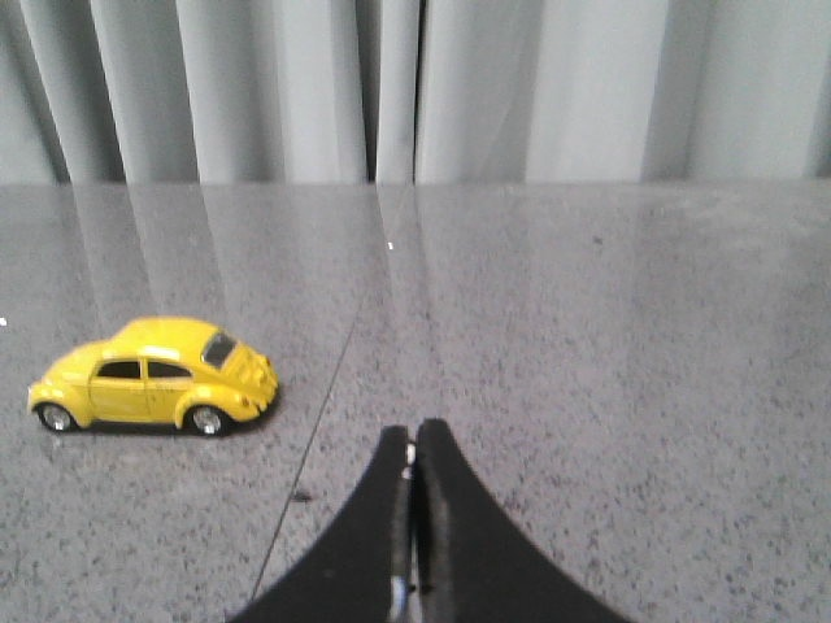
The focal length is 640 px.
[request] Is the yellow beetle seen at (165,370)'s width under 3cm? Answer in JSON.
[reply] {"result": false}
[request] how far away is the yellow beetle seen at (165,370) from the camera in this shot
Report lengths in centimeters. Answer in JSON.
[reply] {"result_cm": 27.5}
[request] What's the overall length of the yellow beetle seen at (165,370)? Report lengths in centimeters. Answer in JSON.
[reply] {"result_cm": 10.2}
